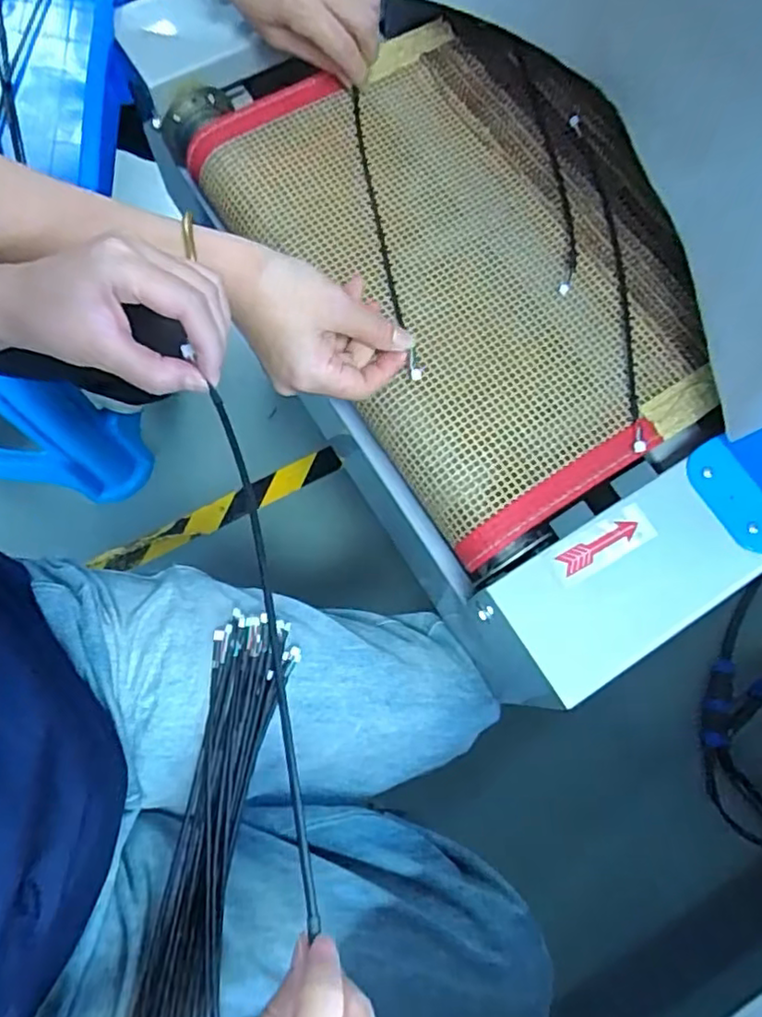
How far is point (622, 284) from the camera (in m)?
0.456
